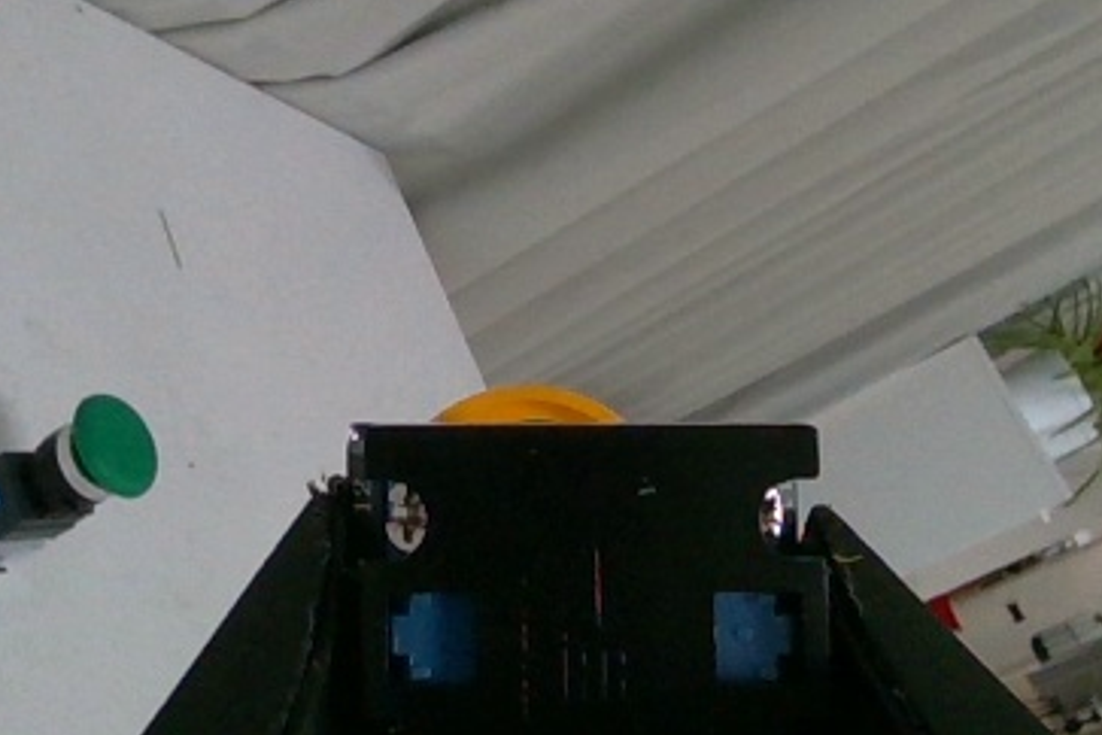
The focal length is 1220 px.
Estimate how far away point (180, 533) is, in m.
0.54
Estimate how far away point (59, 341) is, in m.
0.53
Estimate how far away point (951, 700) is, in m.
0.07
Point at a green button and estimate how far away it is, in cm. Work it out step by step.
Pixel: (113, 441)
Edges: (76, 409), (151, 484)
Apparent size = √((151 − 76)² + (484 − 409)²) = 106 px
True size ≈ 3.7 cm
Depth = focal length × true size / apparent size = 1220 × 3.7 / 106 = 42.6 cm
